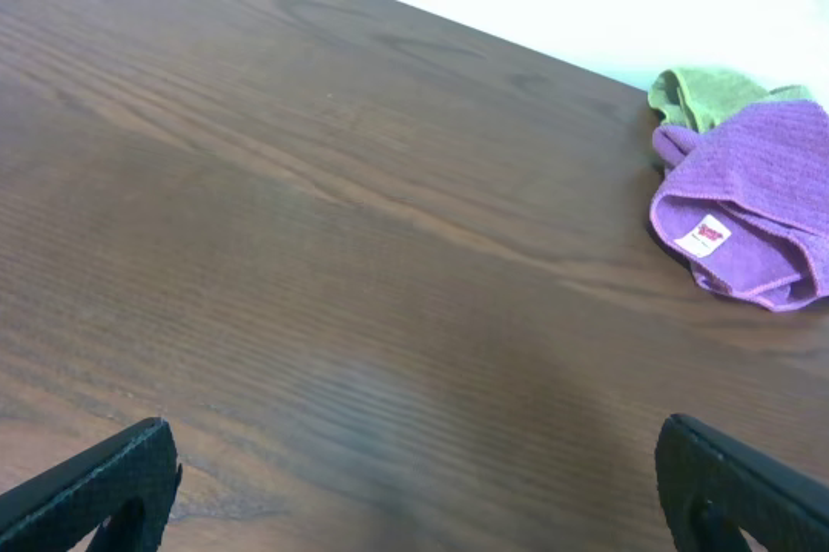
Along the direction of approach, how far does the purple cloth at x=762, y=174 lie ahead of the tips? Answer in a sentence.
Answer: Ignoring sideways offset, the purple cloth is ahead of the fingertips along the tool axis by 0.280 m.
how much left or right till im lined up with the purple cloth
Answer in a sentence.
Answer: The off-center distance of the purple cloth from the gripper centerline is 0.250 m right.
